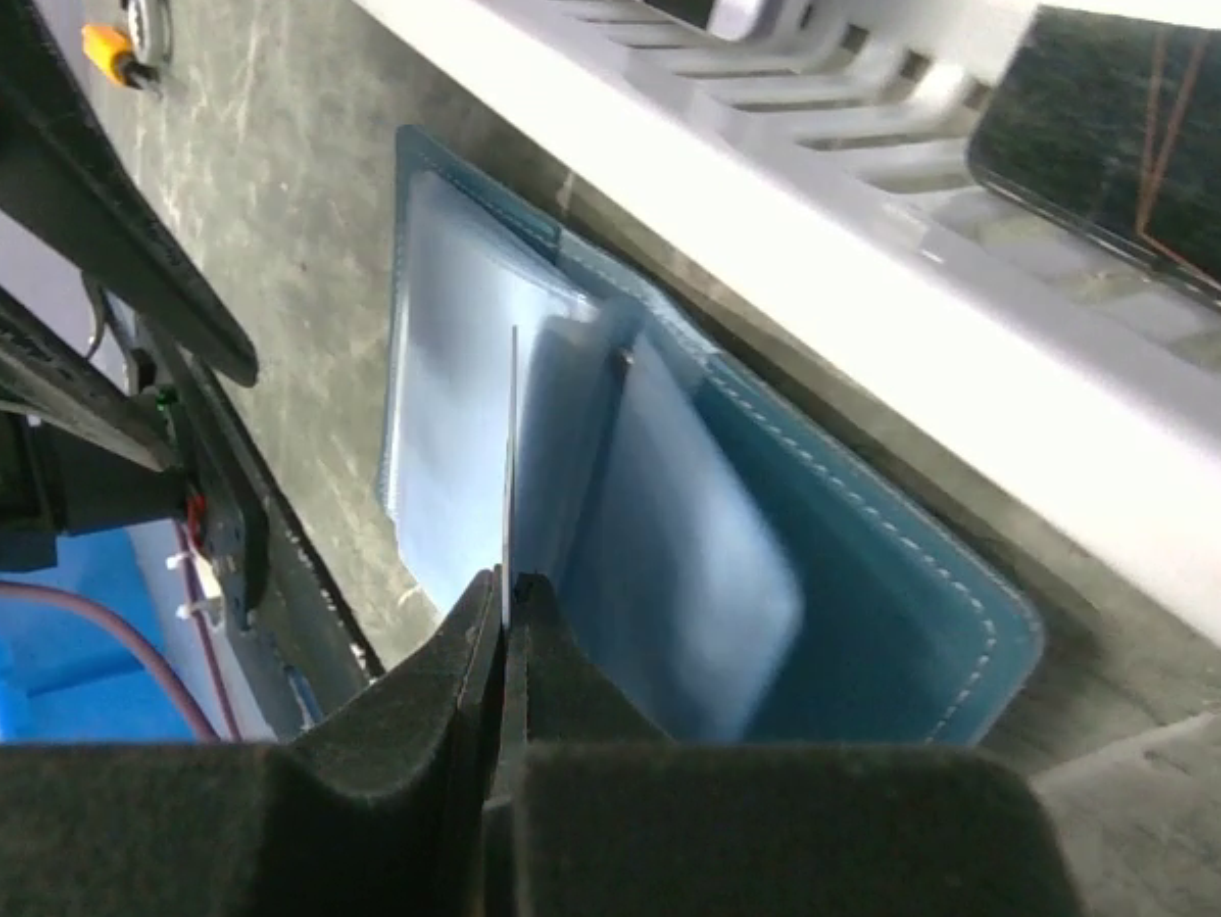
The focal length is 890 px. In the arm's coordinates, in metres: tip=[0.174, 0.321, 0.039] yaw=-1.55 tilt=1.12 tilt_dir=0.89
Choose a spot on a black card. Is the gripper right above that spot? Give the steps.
Black card: at (1189, 178)
Where the gripper would land: (589, 573)
Error right in the image ~ 0.088 m
Error up in the image ~ 0.061 m
Image right, in the arm's axes = (cos(yaw), sin(yaw)) = (cos(-1.55), sin(-1.55)) = (0.021, -1.000)
Image up, in the arm's axes = (-sin(yaw), cos(yaw)) = (1.000, 0.021)
Move = error right * image right + error up * image up = 0.088 * (0.021, -1.000) + 0.061 * (1.000, 0.021) = (0.063, -0.087) m
New position = tip + move = (0.174, 0.321) + (0.063, -0.087) = (0.237, 0.234) m
Distance to move = sqrt(0.063**2 + (-0.087)**2) = 0.107 m
Lined up (within 0.02 m)? 0.107 >= 0.02, so no
